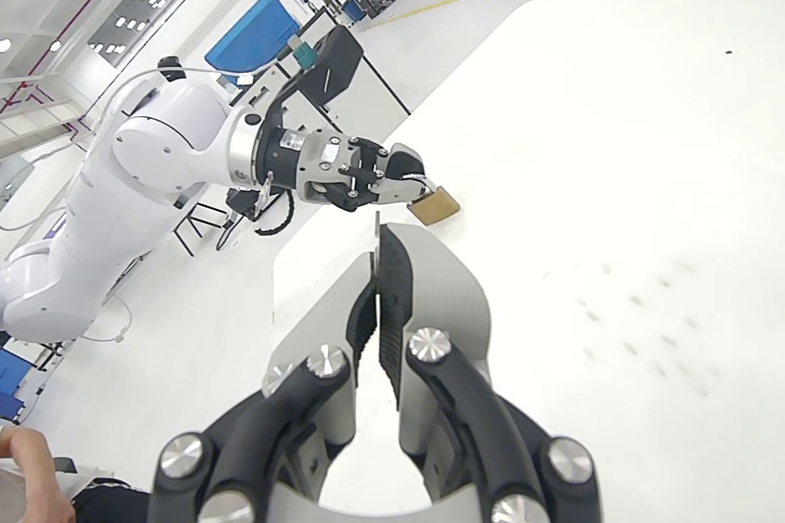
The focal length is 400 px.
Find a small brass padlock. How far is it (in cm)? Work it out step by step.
Pixel: (435, 205)
Opposite edges: (417, 218), (452, 197)
Size in pixels = √((452 − 417)² + (218 − 197)²) = 41 px
Real size ≈ 4.2 cm
Distance from the camera = focal length × real size ÷ size in pixels = 400 × 4.2 ÷ 41 = 41.0 cm
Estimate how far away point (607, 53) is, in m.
0.375
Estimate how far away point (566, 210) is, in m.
0.298
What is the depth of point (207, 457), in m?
0.070
